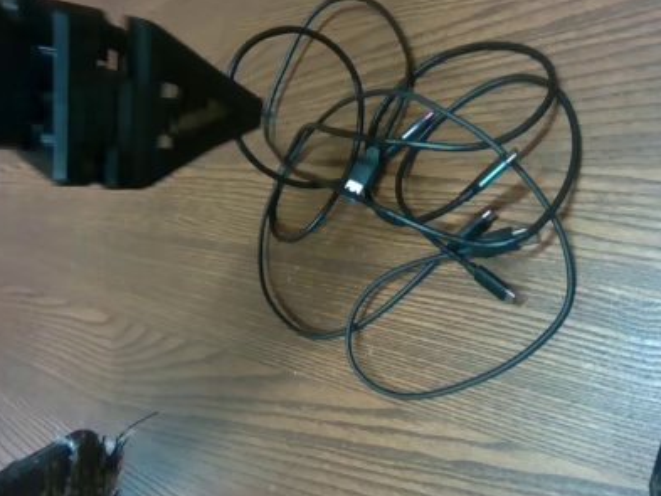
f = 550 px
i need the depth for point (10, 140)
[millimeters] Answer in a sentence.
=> The camera sees point (10, 140) at a depth of 227 millimeters.
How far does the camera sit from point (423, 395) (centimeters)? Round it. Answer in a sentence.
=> Point (423, 395) has a depth from the camera of 34 centimeters.
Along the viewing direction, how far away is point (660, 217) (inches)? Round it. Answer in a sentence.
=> Point (660, 217) lies at roughly 11 inches from the camera.
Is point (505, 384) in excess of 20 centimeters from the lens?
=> Yes.
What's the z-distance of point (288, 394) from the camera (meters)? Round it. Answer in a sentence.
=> Along the camera's viewing axis, point (288, 394) is 0.41 meters out.
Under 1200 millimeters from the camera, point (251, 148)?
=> Yes.
